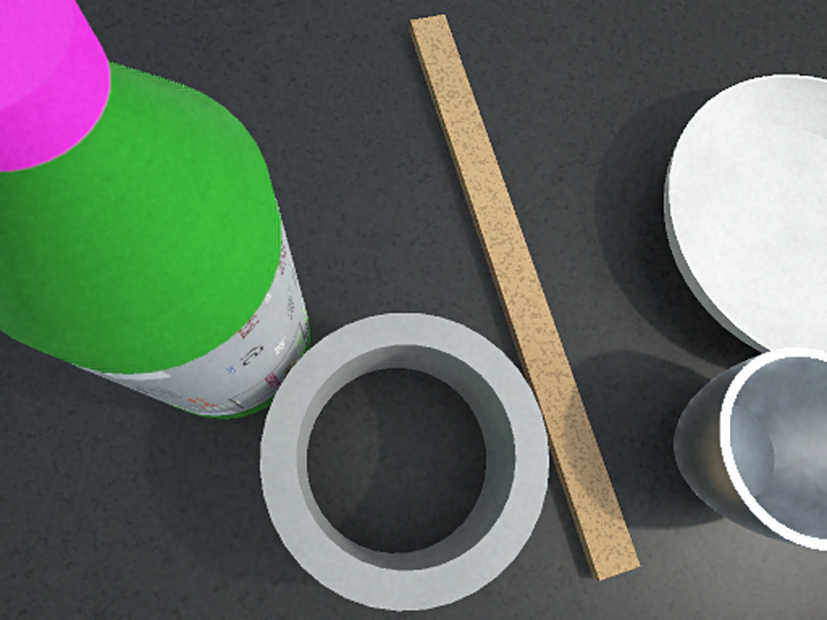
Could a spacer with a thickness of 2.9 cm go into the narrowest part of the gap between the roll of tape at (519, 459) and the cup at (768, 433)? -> yes
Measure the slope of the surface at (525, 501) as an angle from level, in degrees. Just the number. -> 0
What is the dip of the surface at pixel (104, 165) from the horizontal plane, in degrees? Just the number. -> 60
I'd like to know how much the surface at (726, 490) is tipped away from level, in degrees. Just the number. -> 88
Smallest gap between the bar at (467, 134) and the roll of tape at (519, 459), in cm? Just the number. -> 1.4
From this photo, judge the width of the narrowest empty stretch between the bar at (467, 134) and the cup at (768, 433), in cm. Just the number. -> 3.0
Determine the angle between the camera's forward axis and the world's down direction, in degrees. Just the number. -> 17
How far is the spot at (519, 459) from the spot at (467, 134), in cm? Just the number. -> 15.9
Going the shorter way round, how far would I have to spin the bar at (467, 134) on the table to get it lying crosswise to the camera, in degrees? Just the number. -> 74
